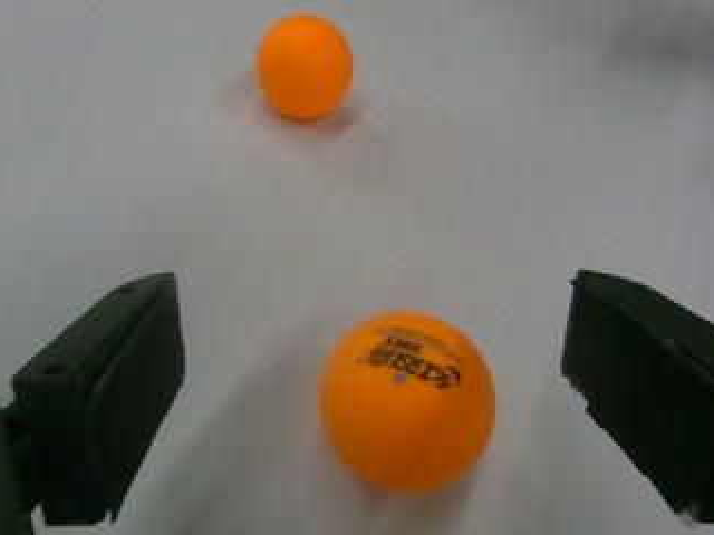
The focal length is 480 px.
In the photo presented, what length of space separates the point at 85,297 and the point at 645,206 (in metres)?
0.218

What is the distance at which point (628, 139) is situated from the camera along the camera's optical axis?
9.64 inches

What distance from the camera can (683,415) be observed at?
6.9 cm

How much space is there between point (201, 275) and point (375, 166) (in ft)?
0.280

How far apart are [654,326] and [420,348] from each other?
40mm

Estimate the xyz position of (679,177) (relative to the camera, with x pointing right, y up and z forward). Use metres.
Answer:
(0.149, 0.042, 0.233)

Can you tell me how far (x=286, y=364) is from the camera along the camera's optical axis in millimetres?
134

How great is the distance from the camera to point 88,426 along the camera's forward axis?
0.058 m

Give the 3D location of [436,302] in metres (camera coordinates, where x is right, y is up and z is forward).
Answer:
(0.025, -0.011, 0.158)

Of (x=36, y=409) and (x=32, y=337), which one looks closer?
(x=36, y=409)

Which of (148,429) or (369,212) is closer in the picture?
(148,429)

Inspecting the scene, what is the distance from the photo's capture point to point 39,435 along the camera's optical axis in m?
0.058

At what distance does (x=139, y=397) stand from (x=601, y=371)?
0.078 meters

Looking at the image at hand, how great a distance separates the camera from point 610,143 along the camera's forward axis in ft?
0.784

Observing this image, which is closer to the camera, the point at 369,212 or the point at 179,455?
the point at 179,455

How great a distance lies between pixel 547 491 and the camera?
0.127 meters

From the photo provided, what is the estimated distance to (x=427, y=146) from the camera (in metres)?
0.209
